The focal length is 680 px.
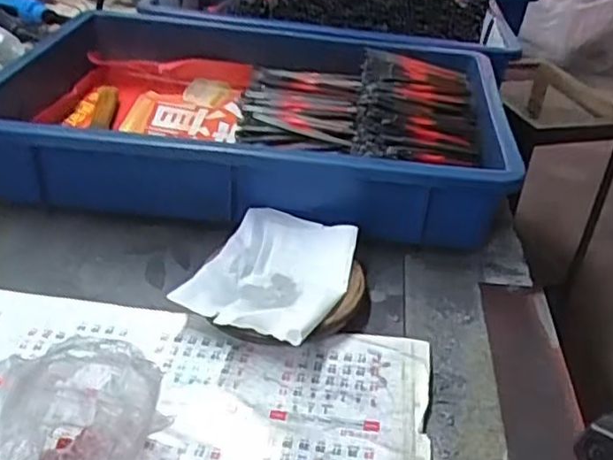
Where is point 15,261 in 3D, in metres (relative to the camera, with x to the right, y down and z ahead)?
(-0.208, 0.022, 0.504)

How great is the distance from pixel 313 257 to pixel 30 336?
19.2 centimetres

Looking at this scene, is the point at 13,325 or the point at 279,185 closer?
the point at 13,325

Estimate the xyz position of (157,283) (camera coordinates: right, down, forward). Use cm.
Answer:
(-10.5, 3.8, 49.1)

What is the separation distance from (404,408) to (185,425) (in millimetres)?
125

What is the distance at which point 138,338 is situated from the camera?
44.1cm

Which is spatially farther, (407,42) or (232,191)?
(407,42)

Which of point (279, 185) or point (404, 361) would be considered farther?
point (279, 185)

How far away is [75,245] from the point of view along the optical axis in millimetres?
523

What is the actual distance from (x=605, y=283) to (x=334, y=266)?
4.585 feet

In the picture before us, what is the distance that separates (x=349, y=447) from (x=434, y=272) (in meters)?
0.181

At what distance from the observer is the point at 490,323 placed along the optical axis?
46.6 cm

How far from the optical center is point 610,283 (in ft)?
5.499

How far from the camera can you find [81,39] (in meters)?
0.751

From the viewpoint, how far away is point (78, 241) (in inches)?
20.76

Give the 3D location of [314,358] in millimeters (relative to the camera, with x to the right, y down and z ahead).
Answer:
(5, 81, 430)

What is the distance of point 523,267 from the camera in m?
0.517

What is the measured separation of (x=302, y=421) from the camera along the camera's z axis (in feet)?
1.277

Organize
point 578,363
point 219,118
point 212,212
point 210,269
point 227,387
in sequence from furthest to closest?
point 578,363 > point 219,118 > point 212,212 > point 210,269 > point 227,387

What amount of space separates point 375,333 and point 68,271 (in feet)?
0.730

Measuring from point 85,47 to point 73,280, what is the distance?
14.31 inches

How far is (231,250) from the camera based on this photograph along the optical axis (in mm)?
495

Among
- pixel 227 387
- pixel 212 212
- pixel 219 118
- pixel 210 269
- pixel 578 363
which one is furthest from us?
pixel 578 363
